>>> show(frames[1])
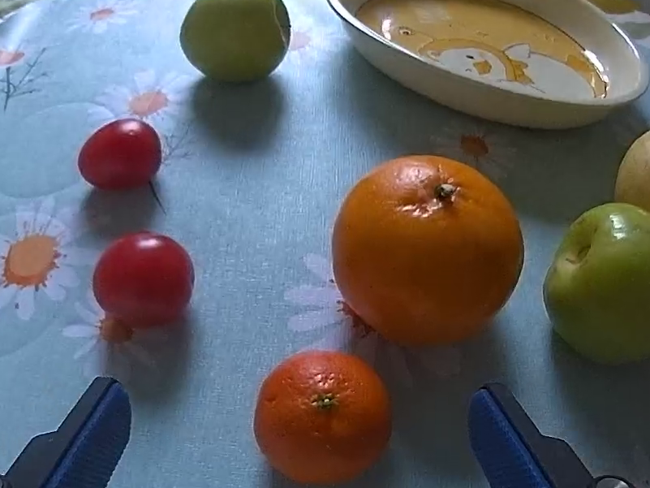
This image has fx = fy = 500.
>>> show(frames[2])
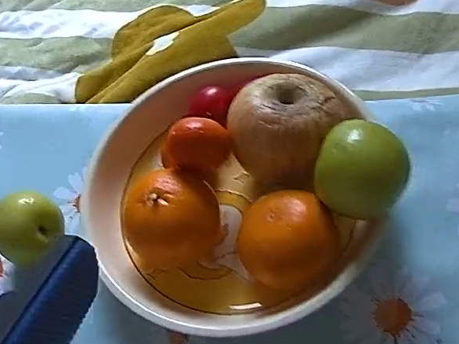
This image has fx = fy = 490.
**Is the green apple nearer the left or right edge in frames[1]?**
right

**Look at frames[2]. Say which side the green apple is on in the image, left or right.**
right

